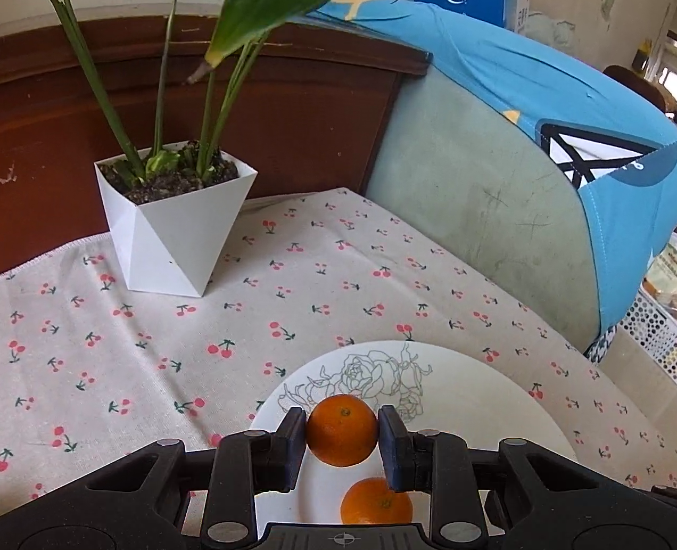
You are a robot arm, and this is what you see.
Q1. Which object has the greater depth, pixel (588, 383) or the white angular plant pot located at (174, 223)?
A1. I think pixel (588, 383).

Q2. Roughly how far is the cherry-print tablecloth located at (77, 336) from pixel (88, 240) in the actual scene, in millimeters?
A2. I'd say 93 mm.

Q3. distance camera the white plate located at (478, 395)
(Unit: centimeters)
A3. The depth is 23.4 cm.

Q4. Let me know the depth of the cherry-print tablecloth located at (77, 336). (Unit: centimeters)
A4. I'd estimate 21.1 cm.

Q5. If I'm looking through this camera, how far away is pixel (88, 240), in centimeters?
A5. Approximately 26.8 cm.

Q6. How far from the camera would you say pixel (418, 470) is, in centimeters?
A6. Close to 9.6 cm.

